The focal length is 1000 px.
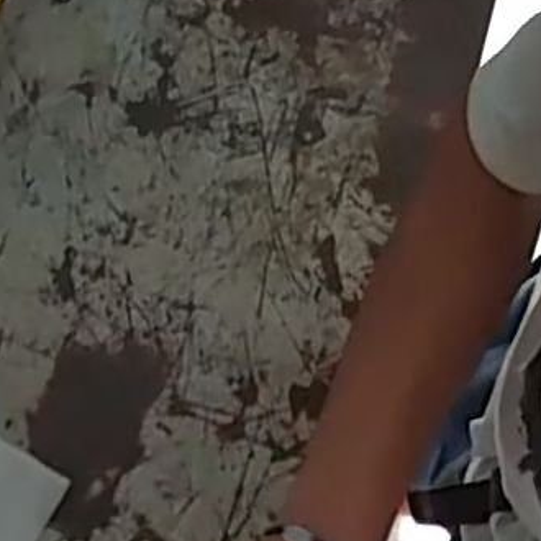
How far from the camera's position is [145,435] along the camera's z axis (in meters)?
0.595

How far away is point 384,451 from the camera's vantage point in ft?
1.423

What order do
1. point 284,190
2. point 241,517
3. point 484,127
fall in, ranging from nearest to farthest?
point 484,127
point 241,517
point 284,190

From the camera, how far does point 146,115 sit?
0.676 meters

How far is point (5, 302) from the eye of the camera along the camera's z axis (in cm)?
62.7

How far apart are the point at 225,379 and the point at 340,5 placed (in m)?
0.286

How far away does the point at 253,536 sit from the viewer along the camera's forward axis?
57.3 centimetres

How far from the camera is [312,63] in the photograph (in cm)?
69.3

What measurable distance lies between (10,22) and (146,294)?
22.8 cm

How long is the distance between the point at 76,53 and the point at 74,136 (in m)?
0.067

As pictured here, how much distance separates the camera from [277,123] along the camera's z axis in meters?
0.676

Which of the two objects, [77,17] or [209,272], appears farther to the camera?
[77,17]

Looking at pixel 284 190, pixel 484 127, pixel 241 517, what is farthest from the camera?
pixel 284 190

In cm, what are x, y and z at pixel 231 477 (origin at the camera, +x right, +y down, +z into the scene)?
(-2.2, 11.8, 58.9)

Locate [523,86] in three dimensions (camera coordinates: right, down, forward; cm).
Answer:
(10.4, -7.6, 40.7)

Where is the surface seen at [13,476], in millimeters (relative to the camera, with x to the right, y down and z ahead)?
(-144, 115, 574)

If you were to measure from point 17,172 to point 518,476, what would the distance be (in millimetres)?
379

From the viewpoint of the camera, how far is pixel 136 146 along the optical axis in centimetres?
66.6

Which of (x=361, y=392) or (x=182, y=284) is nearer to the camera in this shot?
(x=361, y=392)

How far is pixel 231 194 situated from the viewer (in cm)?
65.4

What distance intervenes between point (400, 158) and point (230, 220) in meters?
0.122

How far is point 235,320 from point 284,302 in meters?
0.033

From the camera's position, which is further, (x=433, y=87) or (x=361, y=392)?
(x=433, y=87)
